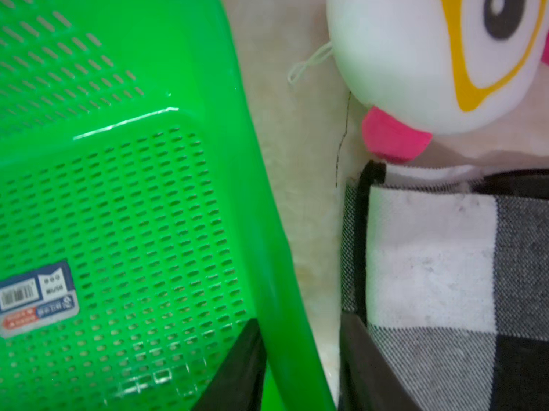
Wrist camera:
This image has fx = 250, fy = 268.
Gripper needs to face the basket at (116, 190). What's the shift across and up/down (centimeters)?
12.7 left, then 1.6 up
How far to go forward till I'm level with the grey checked scarf at (517, 265) (centimeters)? Leave out the unit.
5.6
Where is the grey checked scarf at (517, 265) left-right relative to the gripper fingers, and how far (centimeters)?
13.3 right
What advance is still needed to bring the fingertips level with the basket at (116, 190) (centimeters)? Leave out the unit.
9.3
